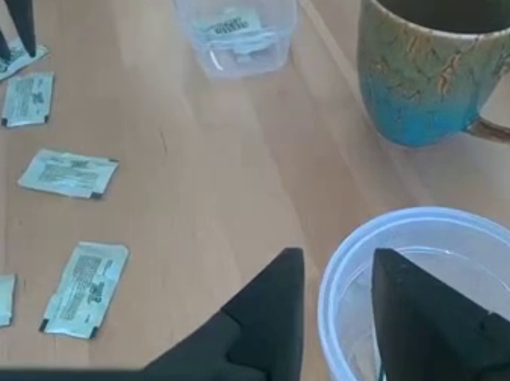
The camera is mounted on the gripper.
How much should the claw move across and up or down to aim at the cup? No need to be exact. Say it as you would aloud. right: four inches, up: two inches
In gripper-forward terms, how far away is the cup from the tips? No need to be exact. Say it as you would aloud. ten inches
